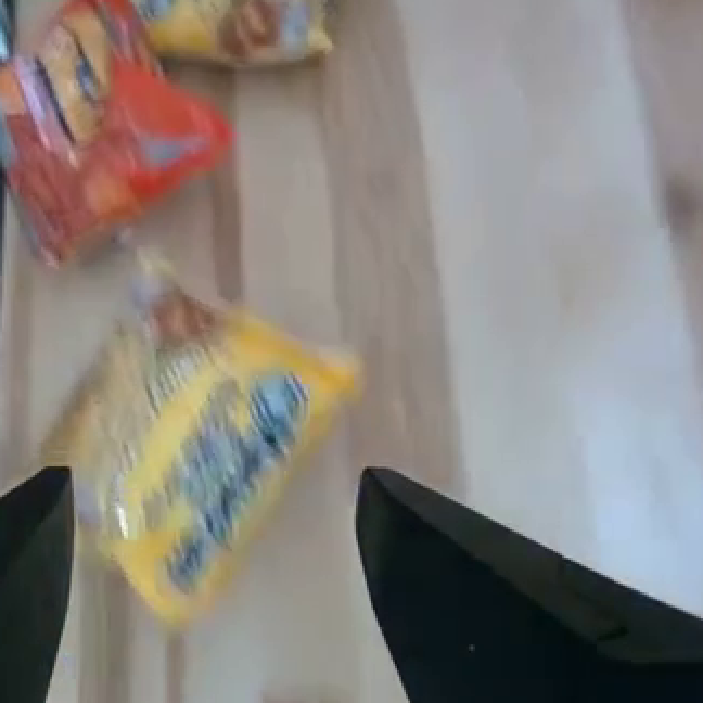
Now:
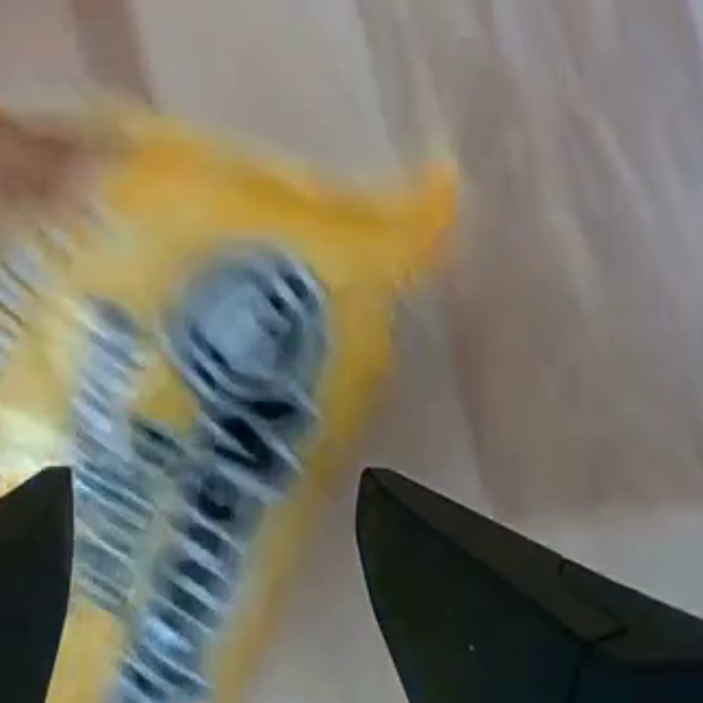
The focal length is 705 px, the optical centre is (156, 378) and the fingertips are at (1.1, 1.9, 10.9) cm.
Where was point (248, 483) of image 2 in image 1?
[267, 461]
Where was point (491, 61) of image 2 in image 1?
[377, 328]
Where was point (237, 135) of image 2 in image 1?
[281, 331]
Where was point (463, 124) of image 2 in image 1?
[364, 351]
